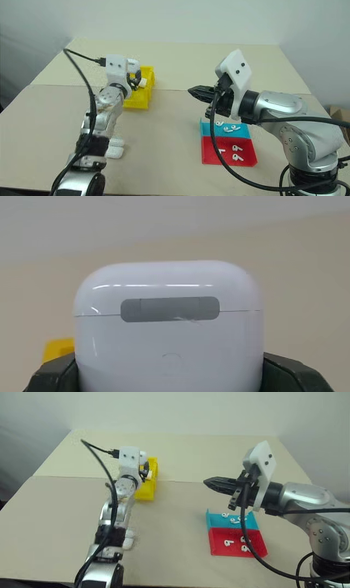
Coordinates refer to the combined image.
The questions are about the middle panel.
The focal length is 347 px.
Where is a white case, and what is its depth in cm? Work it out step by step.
Position in the image: (168, 339)
Edges: (74, 345), (263, 339)
Apparent size = √((263 − 74)² + (345 − 339)²) = 189 px
Physical size ≈ 4.8 cm
Depth = focal length × physical size / apparent size = 347 × 4.8 / 189 = 8.8 cm
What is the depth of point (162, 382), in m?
0.086
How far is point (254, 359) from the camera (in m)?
0.086
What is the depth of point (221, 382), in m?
0.085
